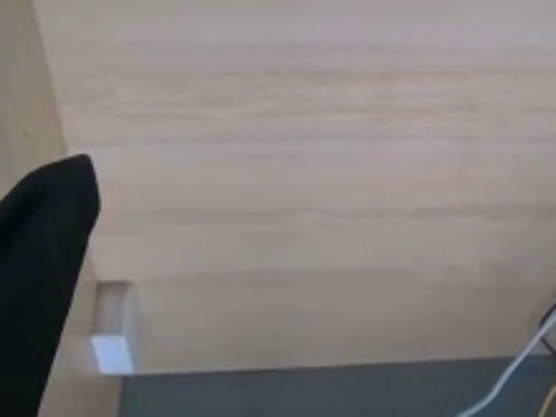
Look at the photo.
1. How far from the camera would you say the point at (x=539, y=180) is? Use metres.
0.913 metres.
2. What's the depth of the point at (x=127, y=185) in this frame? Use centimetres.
Close to 87.3 centimetres.
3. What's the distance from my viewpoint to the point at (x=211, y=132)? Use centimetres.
It's 83.5 centimetres away.
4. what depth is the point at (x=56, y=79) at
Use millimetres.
About 773 millimetres from the camera.
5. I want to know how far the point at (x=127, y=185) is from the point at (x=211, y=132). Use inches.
Just about 4.2 inches.
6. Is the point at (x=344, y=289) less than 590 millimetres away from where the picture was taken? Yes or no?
No.
